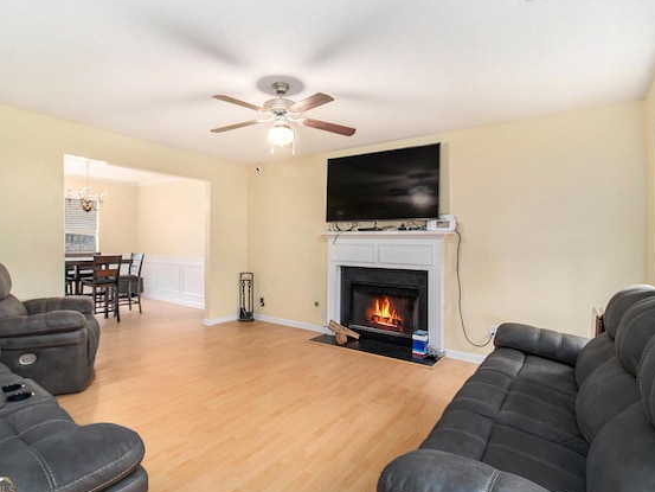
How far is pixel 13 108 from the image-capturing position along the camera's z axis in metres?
3.32

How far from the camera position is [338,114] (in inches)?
135

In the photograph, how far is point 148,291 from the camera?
780 cm

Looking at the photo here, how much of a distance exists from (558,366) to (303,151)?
12.4 ft

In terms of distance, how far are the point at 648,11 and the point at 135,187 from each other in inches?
339

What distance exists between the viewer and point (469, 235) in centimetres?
389

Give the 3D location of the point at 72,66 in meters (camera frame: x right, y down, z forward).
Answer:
(-1.80, -1.26, 2.51)

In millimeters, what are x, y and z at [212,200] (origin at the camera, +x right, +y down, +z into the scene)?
(-1708, -668, 5295)

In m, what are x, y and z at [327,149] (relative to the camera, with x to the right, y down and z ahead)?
(0.00, -1.29, 4.82)

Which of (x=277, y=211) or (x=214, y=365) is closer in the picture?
(x=214, y=365)

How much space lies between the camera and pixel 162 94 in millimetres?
2960

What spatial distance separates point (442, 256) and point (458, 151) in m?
1.16

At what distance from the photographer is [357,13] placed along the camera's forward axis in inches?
76.2

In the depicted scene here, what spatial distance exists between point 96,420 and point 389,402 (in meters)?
2.10

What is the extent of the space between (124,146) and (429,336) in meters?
4.15

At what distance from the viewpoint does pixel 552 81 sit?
2.73 meters

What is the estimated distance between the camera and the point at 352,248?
4.64m

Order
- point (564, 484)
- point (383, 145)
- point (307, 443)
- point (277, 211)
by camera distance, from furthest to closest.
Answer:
point (277, 211)
point (383, 145)
point (307, 443)
point (564, 484)

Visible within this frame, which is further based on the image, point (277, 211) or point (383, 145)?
point (277, 211)

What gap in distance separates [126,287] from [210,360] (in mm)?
4155

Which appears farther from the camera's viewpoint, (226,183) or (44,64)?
(226,183)

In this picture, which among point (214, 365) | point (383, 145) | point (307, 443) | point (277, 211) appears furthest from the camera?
point (277, 211)

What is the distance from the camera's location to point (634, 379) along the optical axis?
1310 millimetres
